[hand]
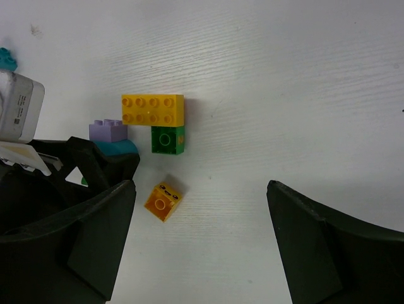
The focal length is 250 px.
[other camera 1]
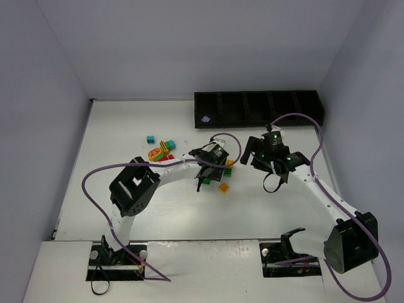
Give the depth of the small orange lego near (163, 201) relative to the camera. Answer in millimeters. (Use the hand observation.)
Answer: 283 mm
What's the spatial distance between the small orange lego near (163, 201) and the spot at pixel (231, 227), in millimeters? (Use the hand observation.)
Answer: 83 mm
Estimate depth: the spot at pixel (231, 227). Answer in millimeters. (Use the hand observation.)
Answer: 282 mm
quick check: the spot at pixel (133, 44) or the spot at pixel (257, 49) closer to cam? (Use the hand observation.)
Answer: the spot at pixel (257, 49)
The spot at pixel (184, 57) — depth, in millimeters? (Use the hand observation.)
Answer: 266 mm
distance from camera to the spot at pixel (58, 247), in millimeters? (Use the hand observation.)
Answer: 74 mm
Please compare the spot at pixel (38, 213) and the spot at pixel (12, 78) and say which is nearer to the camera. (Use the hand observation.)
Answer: the spot at pixel (12, 78)
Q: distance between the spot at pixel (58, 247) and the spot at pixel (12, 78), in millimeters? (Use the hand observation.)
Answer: 126 mm
